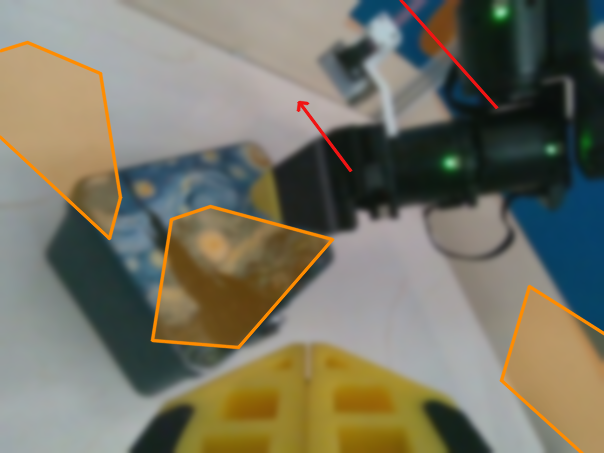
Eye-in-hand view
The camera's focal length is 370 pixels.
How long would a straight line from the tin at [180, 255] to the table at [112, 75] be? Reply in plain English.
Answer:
Approximately 24.2 cm.
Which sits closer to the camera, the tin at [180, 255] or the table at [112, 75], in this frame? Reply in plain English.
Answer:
The nearer one is the tin.
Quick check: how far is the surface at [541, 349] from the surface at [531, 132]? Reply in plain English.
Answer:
Straight line: 56.4 cm.
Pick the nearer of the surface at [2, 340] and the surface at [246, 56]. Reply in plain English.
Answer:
The surface at [2, 340], it seems.
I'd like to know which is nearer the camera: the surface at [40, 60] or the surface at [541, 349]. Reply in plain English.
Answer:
The surface at [40, 60], by the look of it.
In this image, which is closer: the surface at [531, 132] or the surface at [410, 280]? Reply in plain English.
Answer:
The surface at [531, 132] is closer to the camera.
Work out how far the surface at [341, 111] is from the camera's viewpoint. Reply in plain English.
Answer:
The camera is 70.6 cm from the surface at [341, 111].
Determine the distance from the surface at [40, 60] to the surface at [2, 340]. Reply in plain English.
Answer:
23.7 cm or so.
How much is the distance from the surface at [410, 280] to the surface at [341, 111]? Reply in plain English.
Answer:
Best guess: 34.7 cm.
